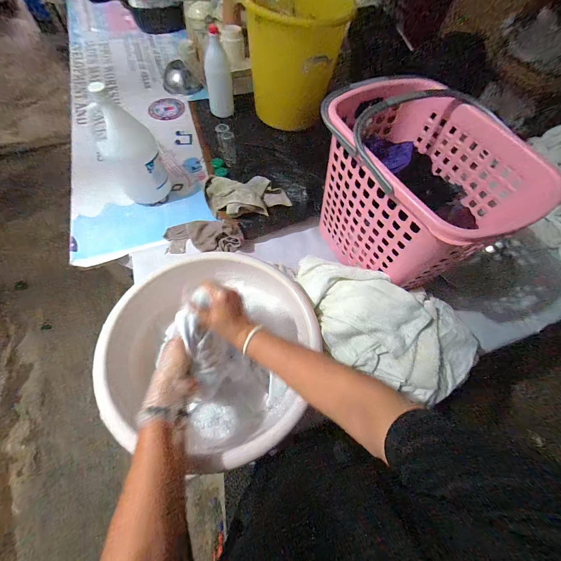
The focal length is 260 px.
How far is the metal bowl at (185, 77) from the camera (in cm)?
116.6
